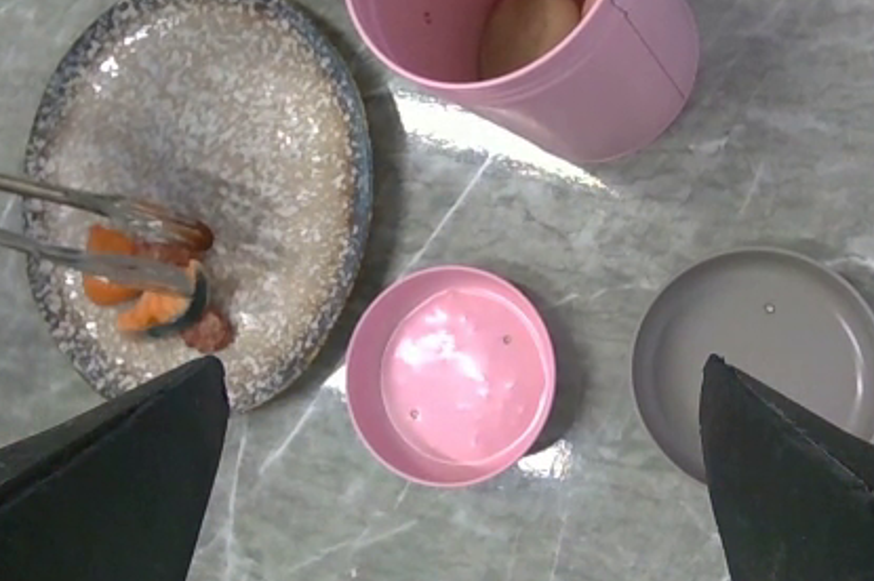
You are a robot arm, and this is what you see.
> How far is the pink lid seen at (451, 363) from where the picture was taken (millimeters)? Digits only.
444
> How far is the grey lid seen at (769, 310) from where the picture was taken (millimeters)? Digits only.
385
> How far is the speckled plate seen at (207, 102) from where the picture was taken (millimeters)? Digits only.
514
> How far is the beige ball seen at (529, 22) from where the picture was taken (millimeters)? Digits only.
395
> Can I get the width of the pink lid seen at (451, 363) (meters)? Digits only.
0.109
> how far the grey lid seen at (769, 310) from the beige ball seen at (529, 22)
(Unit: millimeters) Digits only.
177
